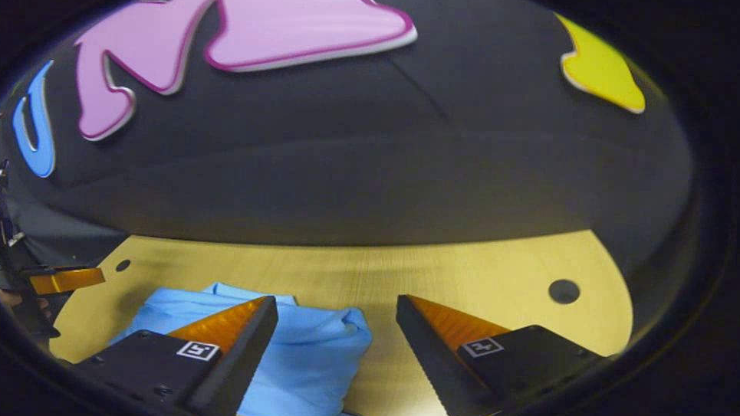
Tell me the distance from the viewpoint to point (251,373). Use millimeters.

69

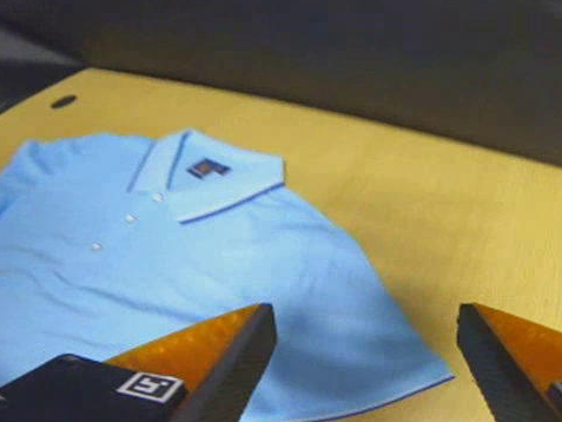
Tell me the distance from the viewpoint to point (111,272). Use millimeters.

303

